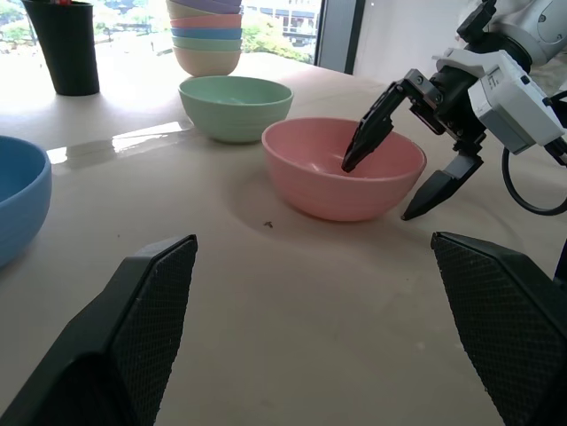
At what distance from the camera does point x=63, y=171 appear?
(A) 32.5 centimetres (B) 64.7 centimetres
A
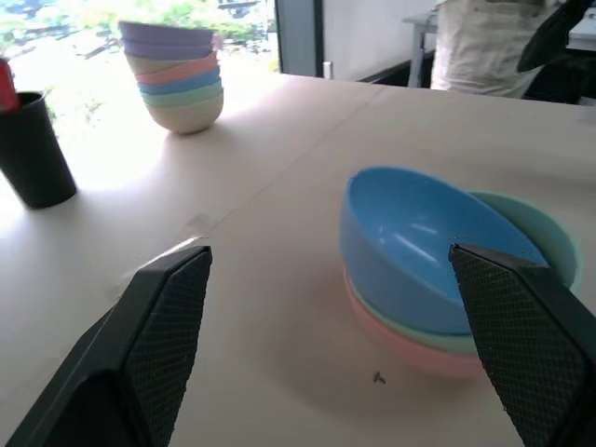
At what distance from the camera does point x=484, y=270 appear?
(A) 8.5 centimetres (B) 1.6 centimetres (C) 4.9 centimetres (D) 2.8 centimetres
A
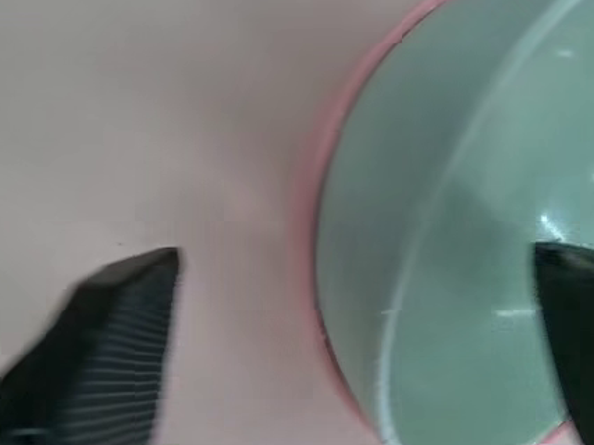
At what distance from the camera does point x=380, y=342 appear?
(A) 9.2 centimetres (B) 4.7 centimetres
A
